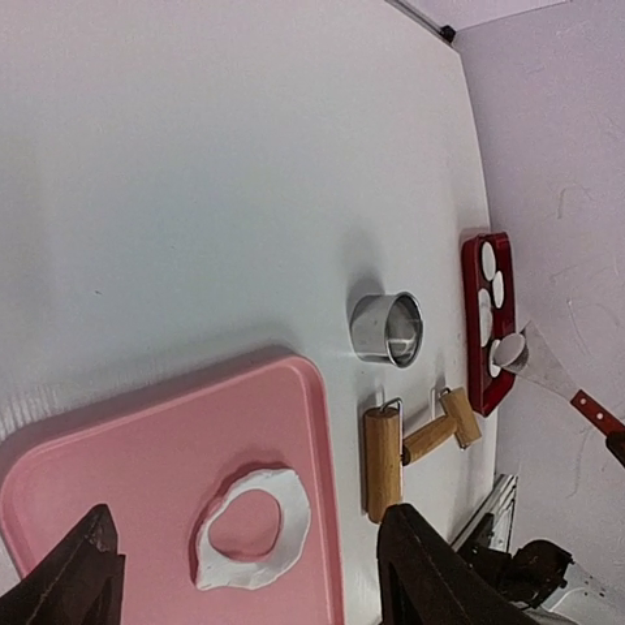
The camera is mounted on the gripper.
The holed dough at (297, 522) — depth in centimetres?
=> 29.6
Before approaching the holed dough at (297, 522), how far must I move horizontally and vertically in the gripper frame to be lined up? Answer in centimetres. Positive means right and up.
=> (2.7, -18.4)
